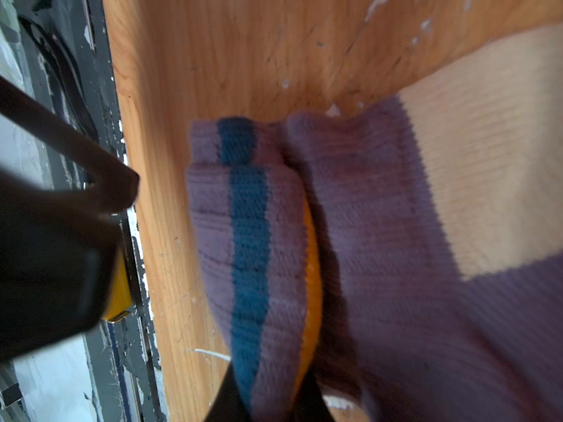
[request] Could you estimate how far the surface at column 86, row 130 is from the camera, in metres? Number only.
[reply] 0.152
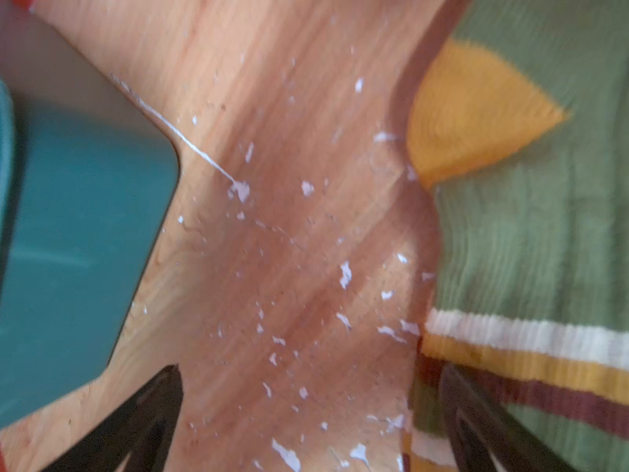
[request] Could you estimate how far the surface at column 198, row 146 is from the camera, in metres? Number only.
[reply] 0.169
